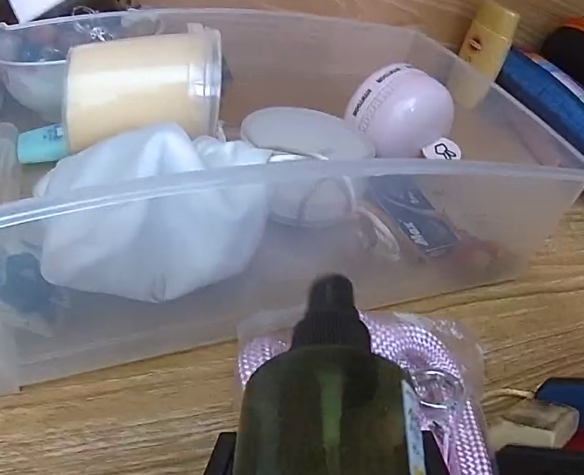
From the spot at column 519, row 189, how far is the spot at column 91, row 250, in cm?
14.5
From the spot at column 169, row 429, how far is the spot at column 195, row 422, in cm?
0.9
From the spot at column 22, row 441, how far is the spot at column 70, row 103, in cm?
12.9
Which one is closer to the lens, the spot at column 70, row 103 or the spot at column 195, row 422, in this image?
spot at column 195, row 422
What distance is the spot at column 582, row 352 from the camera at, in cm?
19.7
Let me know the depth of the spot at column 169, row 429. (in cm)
13.7
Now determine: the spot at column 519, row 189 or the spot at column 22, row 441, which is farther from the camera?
spot at column 519, row 189
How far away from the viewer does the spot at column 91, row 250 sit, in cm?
11.0
